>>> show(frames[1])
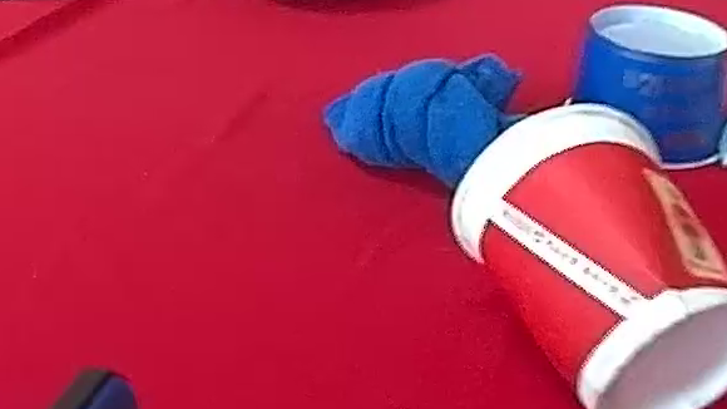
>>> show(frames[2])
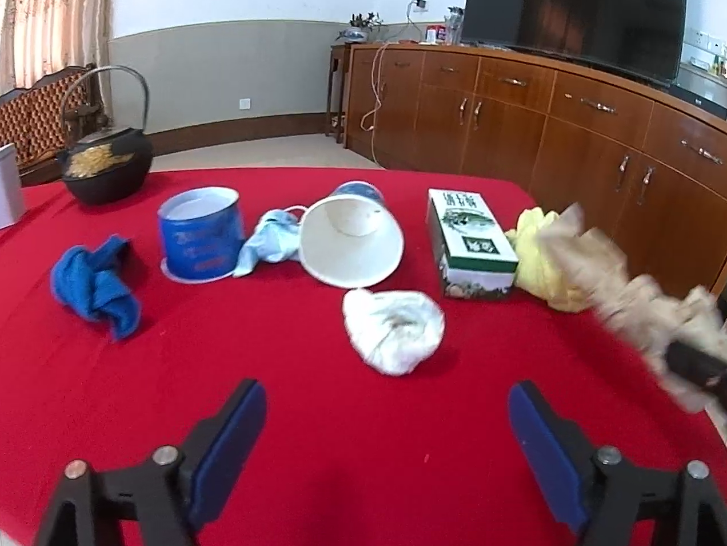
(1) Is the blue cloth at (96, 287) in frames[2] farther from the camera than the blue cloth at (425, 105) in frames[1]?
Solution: No
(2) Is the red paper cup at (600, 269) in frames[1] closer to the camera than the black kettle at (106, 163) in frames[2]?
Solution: Yes
